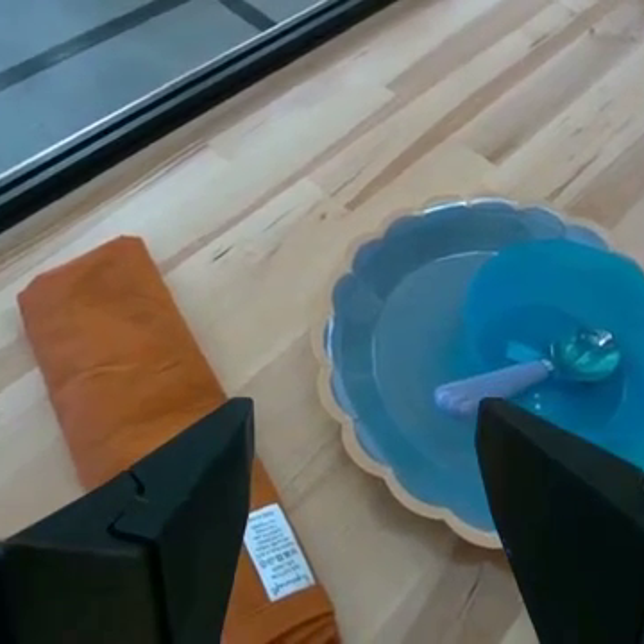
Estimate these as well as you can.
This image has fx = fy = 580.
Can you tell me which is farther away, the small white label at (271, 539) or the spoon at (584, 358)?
Looks like the spoon.
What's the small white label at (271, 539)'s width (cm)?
I'd estimate 2.1cm.
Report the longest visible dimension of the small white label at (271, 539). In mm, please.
Probably 39mm.
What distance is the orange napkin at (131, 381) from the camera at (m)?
About 0.295m.
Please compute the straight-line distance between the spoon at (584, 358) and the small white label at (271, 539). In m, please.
Somewhere around 0.197m.
